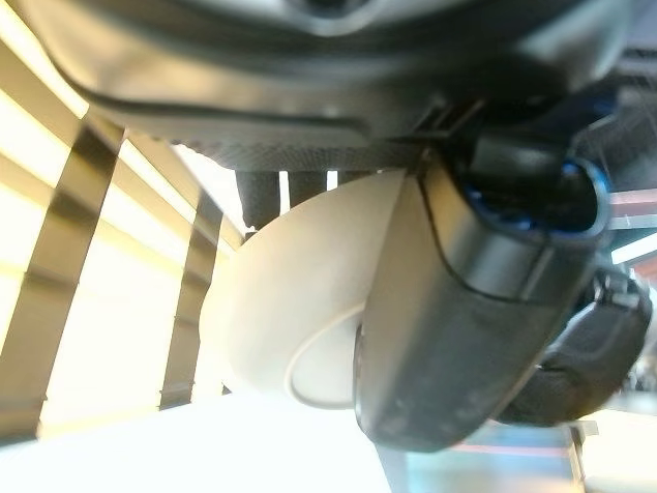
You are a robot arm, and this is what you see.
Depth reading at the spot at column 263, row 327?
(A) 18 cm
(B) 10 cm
B
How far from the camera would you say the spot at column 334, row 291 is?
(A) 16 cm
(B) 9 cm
B
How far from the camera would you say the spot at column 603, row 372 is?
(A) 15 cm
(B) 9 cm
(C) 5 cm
B
